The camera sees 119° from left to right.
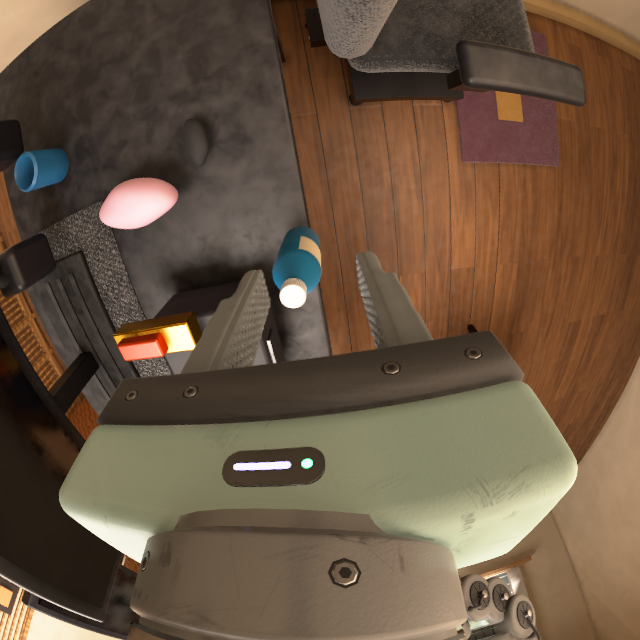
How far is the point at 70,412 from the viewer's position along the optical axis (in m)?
1.655

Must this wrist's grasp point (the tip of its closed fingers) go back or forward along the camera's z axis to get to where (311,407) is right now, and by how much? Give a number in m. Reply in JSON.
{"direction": "back", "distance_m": 0.121}

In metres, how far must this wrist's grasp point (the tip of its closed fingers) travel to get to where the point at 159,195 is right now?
0.377

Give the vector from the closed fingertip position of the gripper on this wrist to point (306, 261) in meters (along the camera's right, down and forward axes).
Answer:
(-0.012, -0.049, 0.200)

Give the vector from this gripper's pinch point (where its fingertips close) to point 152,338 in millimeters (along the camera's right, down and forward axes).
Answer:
(-255, 53, 244)

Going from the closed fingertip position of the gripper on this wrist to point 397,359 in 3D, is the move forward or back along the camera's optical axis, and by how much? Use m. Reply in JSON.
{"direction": "back", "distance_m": 0.113}

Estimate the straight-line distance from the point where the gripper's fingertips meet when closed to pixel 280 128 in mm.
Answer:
385

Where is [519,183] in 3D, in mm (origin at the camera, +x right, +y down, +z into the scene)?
(929, -635, 1124)

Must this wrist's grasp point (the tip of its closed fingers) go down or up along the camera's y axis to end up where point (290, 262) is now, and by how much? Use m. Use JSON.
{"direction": "up", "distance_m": 0.047}

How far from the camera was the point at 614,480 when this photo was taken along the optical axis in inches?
73.26

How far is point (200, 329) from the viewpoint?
1.581 ft

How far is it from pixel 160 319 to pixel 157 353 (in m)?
0.061

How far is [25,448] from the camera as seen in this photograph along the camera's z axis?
351 millimetres

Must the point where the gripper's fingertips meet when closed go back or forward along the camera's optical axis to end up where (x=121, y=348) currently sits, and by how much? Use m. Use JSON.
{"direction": "forward", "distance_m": 0.249}

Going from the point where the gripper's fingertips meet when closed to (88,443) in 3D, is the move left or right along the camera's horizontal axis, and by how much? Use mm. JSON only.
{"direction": "left", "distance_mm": 54}

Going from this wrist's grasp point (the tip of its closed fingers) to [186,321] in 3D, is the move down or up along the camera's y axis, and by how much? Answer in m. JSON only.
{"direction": "down", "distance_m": 0.027}

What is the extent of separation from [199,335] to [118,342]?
15.5cm

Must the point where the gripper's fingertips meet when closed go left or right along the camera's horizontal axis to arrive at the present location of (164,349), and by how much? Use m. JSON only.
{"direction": "left", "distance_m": 0.241}

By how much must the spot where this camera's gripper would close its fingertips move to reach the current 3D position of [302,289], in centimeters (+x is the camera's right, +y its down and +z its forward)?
(-1.4, -0.9, 15.7)

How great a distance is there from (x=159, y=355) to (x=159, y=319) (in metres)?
0.064
